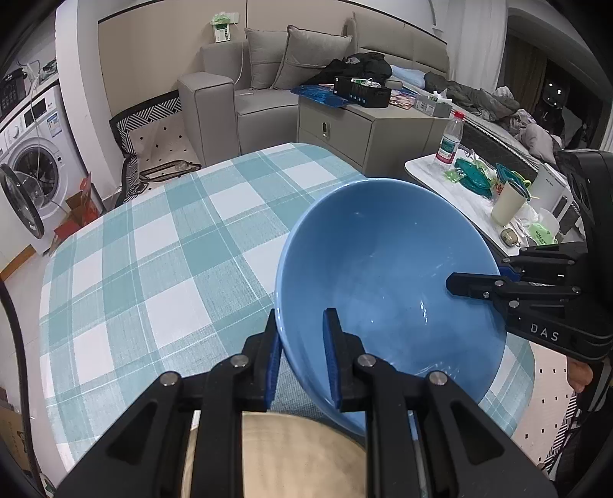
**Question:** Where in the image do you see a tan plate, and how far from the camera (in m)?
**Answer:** 287,452, 0.16 metres

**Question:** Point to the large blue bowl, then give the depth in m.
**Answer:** 383,276, 0.19 metres

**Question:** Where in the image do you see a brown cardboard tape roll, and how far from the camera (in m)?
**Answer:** can't see any brown cardboard tape roll

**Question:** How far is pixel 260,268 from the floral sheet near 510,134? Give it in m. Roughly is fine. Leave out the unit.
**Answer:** can't see any floral sheet

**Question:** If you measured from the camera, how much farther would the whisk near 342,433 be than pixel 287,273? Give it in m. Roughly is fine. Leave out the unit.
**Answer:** not in view

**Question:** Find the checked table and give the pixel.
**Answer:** 153,268

